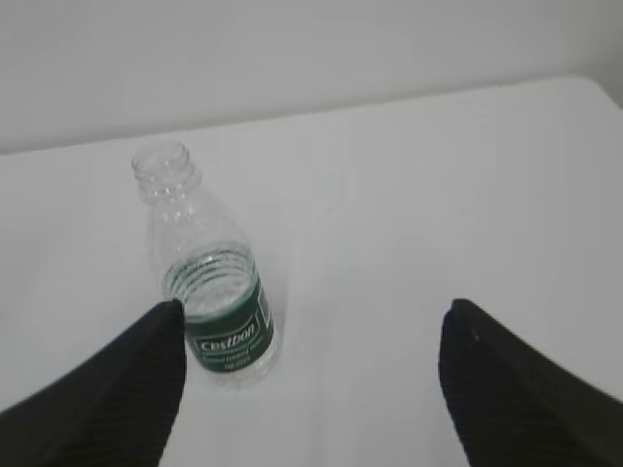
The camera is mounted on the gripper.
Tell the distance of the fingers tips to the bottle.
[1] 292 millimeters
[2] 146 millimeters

[2]

